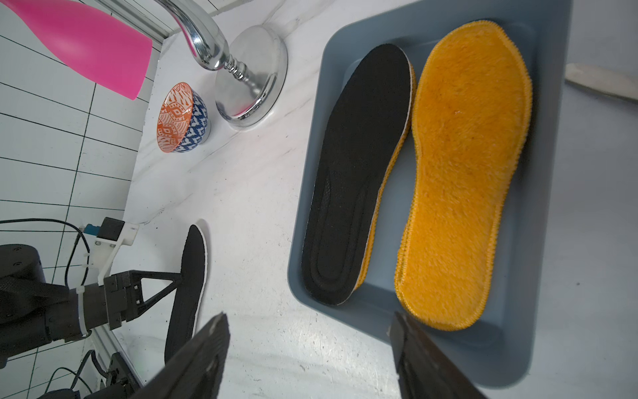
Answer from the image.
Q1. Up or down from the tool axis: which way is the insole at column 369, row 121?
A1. up

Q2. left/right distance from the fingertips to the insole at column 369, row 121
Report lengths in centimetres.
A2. right 5.6 cm

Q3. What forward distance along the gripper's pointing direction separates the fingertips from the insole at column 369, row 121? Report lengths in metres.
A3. 0.168 m

